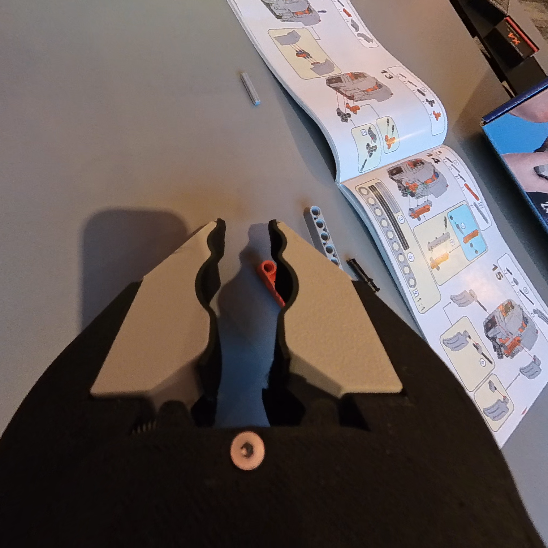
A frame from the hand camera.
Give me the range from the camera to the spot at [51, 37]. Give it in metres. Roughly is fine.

The camera is 0.14 metres from the spot at [51, 37].

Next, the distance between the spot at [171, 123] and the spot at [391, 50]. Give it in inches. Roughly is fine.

approx 9 inches

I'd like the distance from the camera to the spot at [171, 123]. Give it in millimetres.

The camera is 156 millimetres from the spot at [171, 123].

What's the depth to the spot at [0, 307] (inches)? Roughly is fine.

Estimated at 4 inches.

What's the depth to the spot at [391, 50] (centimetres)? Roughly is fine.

26 centimetres or so.

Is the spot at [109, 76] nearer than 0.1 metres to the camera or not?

no

